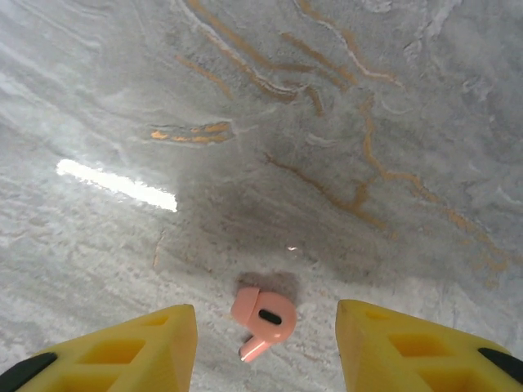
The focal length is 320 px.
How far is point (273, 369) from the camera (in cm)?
12.2
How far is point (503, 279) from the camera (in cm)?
10.3
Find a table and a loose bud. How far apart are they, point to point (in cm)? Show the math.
Table: pixel (245, 122), depth ≈ 8.9 cm
Loose bud: pixel (263, 318), depth ≈ 10.7 cm
Difference in the image plane ≈ 6.2 cm
Depth difference = 10.7 - 8.9 = 1.8 cm
Total distance = sqrt(difference in the image plane^2 + depth difference^2) = sqrt(6.2^2 + 1.8^2) = 6.5 cm
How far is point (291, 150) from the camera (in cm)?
9.1
